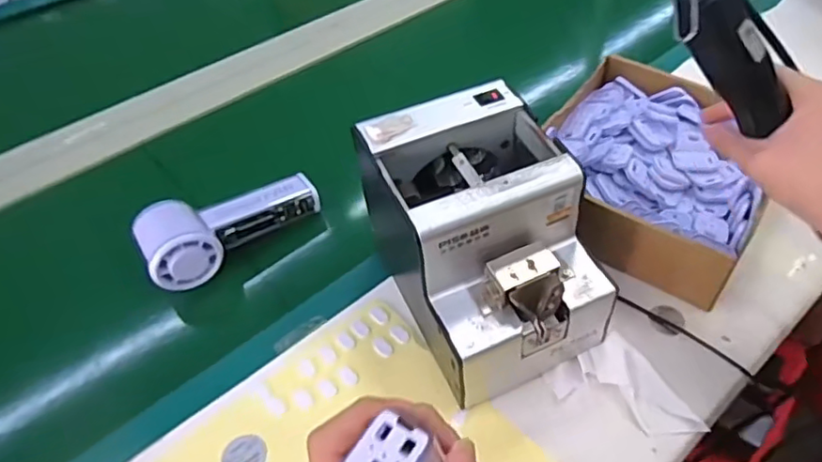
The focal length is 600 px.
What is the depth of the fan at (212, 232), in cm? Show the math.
Endpoints: (142, 257), (316, 188)
Physical size ≈ 16.6 cm
Size in the image = sqrt((316 - 142)^2 + (257 - 188)^2) = 187 px
Distance from the camera = focal length * physical size / size in the image = 600 * 16.6 / 187 = 53.3 cm
